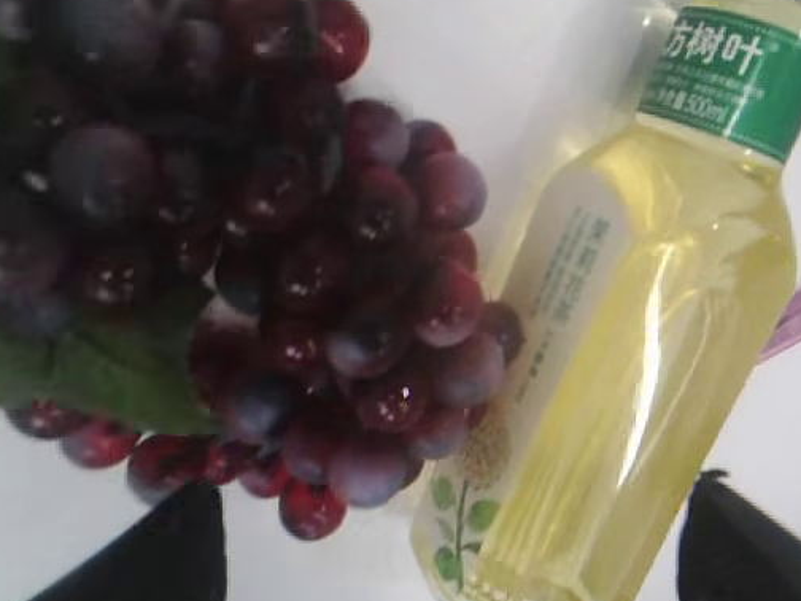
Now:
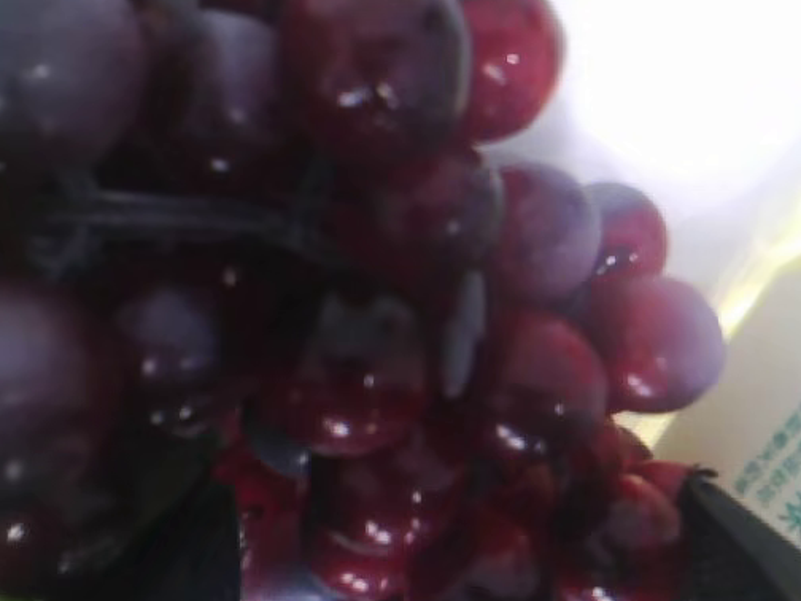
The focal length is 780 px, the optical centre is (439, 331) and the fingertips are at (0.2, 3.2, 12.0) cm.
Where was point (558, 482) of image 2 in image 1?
[406, 273]
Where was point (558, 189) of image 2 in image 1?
[378, 107]
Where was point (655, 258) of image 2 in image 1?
[442, 147]
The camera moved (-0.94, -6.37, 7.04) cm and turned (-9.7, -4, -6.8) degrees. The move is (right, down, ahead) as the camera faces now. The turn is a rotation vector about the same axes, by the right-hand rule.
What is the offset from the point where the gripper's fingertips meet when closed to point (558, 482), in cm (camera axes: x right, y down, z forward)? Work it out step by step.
Match in image 1: (406, 273)
Lens distortion: small
Without the rotation = (406, 273) rotated by (9.7, 4, 6.8) degrees = (476, 137)
Shift in y = 137 - 482 = -345 px
Pixels from centre = 137 - 331 = -194 px
Depth = (focal length × move down - pixels from centre × move ahead) / shift = (780 × (-6.37) - (-194) × 7.04) / (-345) = (-4968.6 - (-1365.76)) / (-345) = -3602.84 / (-345) = 10.4 cm
Right of the camera = (x - centre x) × depth / focal length = (558 - 439) × 10.4 / 780 = 1.6 cm
Down from the camera = (y - centre y) × depth / focal length = (482 - 331) × 10.4 / 780 = 2.0 cm
From the fingertips = (right, down, depth) - fingertips = (1.6, 2.0, 10.4) - (0.2, 3.2, 12.0) = (1.4, -1.2, -1.6) cm
Between the fingers? maybe
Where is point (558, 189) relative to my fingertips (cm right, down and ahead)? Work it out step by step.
Match in image 1: (378, 107)
Lens distortion: small
Without the rotation = (378, 107) rotated by (9.7, 4, 6.8) degrees = (467, -47)
Shift in y = -47 - 189 = -236 px
Pixels from centre = -47 - 331 = -378 px
Depth = (focal length × move down - pixels from centre × move ahead) / shift = (780 × (-6.37) - (-378) × 7.04) / (-236) = (-4968.6 - (-2661.12)) / (-236) = -2307.48 / (-236) = 9.8 cm
Right of the camera = (x - centre x) × depth / focal length = (558 - 439) × 9.8 / 780 = 1.5 cm
Down from the camera = (y - centre y) × depth / focal length = (189 - 331) × 9.8 / 780 = -1.8 cm
From the fingertips = (right, down, depth) - fingertips = (1.5, -1.8, 9.8) - (0.2, 3.2, 12.0) = (1.3, -5.0, -2.2) cm
Between the fingers? no
